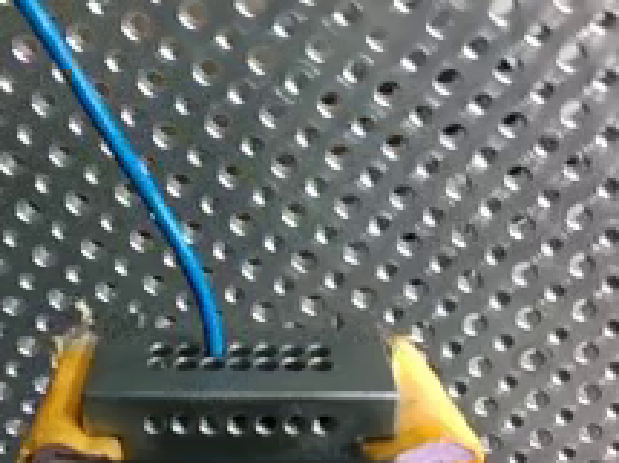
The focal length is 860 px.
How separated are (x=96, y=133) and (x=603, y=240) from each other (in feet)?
0.624

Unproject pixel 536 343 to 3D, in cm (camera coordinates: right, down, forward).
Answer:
(8.9, 4.4, 35.1)

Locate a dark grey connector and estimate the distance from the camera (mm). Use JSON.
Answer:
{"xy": [240, 395], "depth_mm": 112}

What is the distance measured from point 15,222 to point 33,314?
42 mm

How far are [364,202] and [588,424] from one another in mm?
138

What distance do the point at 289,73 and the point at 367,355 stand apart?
0.639 feet

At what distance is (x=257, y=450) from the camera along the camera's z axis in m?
0.115

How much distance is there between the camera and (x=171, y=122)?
0.310m

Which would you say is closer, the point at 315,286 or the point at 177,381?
the point at 177,381

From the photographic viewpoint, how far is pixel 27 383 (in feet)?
1.184

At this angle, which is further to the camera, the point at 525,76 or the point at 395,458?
the point at 525,76

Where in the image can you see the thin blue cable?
[93,113]

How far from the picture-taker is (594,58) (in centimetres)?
30.1

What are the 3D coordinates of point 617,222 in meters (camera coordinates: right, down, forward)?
(0.111, -0.003, 0.328)

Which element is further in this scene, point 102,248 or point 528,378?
point 528,378

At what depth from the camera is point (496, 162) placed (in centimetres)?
31.7

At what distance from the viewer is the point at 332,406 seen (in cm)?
11.4

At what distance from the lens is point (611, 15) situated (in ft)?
0.974

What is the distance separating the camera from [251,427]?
113 millimetres
